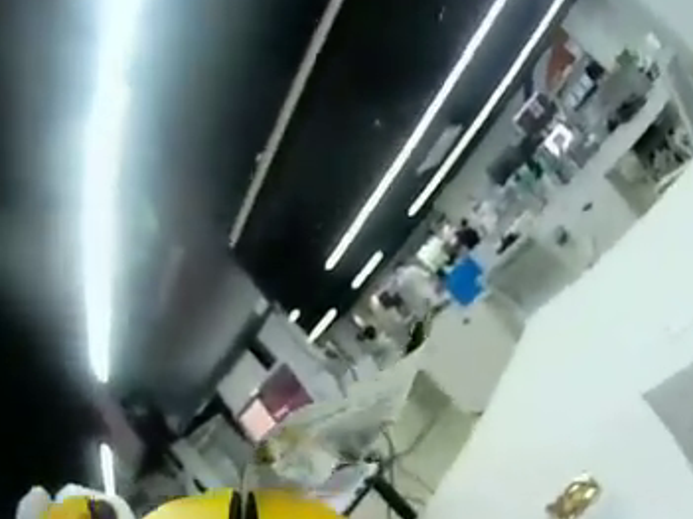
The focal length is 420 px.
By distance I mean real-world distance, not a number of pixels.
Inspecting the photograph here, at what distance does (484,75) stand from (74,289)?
5330 mm

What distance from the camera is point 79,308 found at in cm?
262.8

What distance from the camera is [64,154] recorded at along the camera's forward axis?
1.89m

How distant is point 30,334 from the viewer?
7.799 feet

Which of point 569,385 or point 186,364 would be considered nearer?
point 569,385

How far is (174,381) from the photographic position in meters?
0.86

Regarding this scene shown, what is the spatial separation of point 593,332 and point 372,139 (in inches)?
158.51

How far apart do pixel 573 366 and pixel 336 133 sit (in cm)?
360.0

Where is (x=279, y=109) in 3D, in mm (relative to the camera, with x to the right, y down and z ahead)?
(-468, -1165, 3065)

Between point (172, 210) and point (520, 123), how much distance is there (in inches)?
198.61

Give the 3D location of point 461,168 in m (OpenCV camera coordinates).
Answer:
(1.623, -1.262, 5.599)

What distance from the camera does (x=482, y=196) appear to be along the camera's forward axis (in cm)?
540.8

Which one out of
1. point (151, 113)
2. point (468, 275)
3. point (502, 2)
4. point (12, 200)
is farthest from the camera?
point (502, 2)

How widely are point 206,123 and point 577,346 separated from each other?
2628 millimetres

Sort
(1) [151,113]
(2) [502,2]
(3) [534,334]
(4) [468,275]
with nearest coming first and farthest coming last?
(3) [534,334] → (1) [151,113] → (4) [468,275] → (2) [502,2]

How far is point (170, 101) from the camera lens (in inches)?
91.50

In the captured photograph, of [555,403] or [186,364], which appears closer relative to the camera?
[555,403]

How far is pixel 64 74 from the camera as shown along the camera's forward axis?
1.61 meters

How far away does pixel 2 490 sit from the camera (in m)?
2.93

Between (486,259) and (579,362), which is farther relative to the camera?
(486,259)

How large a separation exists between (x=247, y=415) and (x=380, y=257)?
200.60 inches

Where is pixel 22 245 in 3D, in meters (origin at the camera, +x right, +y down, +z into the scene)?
(-1.922, -0.140, 1.978)

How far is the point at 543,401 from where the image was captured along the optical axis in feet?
2.15
